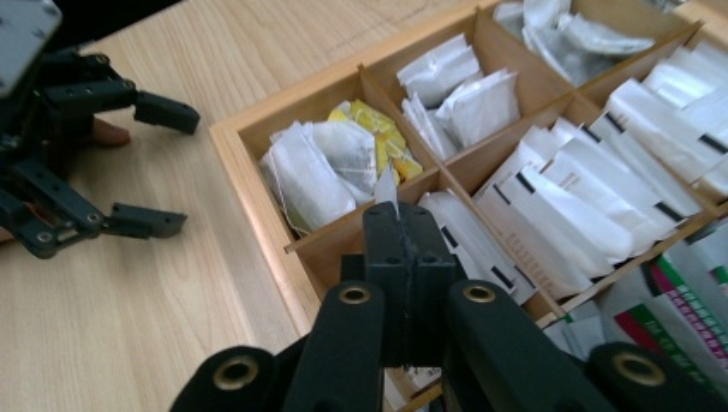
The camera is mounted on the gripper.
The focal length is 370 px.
Range to the white tea bag at (387, 184) (centimetres)? Format: JSON
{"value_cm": 14.7}
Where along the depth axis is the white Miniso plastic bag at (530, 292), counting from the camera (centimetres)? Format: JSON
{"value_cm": null}
